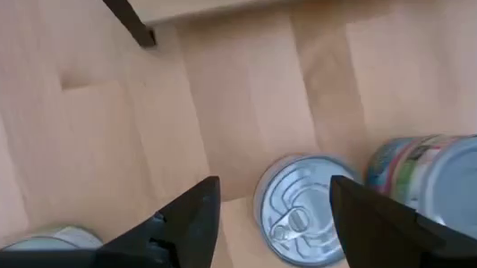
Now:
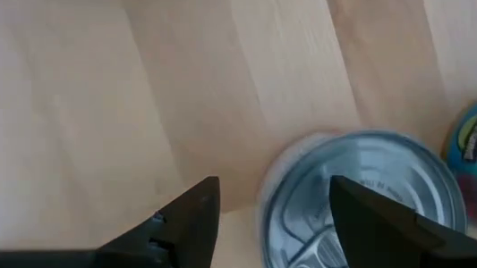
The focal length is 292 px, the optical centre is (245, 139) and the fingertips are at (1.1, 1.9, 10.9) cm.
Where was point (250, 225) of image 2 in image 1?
[250, 206]
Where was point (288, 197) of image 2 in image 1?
[274, 190]
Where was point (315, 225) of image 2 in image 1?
[288, 206]
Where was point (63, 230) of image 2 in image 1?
[135, 200]
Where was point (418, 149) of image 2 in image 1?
[346, 168]
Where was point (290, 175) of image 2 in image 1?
[275, 178]
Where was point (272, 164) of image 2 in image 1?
[265, 171]
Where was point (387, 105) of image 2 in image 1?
[334, 141]
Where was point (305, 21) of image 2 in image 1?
[290, 89]
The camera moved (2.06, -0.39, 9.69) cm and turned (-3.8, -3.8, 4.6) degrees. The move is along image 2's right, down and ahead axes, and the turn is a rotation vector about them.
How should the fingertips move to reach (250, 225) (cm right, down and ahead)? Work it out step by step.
Match in image 1: (250, 206)
Lens distortion: small
With the camera's turn undone = (250, 206) rotated by (3.8, 3.8, -4.6) degrees = (274, 185)
Shift in y = 185 − 225 = -40 px
Pixels from centre = 185 − 139 = 46 px
Depth = (focal length × move down − pixels from centre × move ahead) / shift = (292 × (-0.39) − 46 × 9.69) / (-40) = (-113.88 − 445.74) / (-40) = -559.62 / (-40) = 14.0 cm
Right of the camera = (x − centre x) × depth / focal length = (250 − 245) × 14.0 / 292 = 0.2 cm
Down from the camera = (y − centre y) × depth / focal length = (225 − 139) × 14.0 / 292 = 4.1 cm
From the fingertips = (right, down, depth) − fingertips = (0.2, 4.1, 14.0) − (1.1, 1.9, 10.9) = (-0.9, 2.2, 3.1) cm
Between the fingers? no
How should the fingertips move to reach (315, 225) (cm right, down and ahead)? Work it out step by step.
Match in image 1: (288, 206)
Lens distortion: small
With the camera's turn undone = (288, 206) rotated by (3.8, 3.8, -4.6) degrees = (312, 182)
Shift in y = 182 − 225 = -43 px
Pixels from centre = 182 − 139 = 43 px
Depth = (focal length × move down − pixels from centre × move ahead) / shift = (292 × (-0.39) − 43 × 9.69) / (-43) = (-113.88 − 416.67) / (-43) = -530.55 / (-43) = 12.3 cm
Right of the camera = (x − centre x) × depth / focal length = (315 − 245) × 12.3 / 292 = 2.9 cm
Down from the camera = (y − centre y) × depth / focal length = (225 − 139) × 12.3 / 292 = 3.6 cm
From the fingertips = (right, down, depth) − fingertips = (2.9, 3.6, 12.3) − (1.1, 1.9, 10.9) = (1.8, 1.7, 1.4) cm
Between the fingers? no
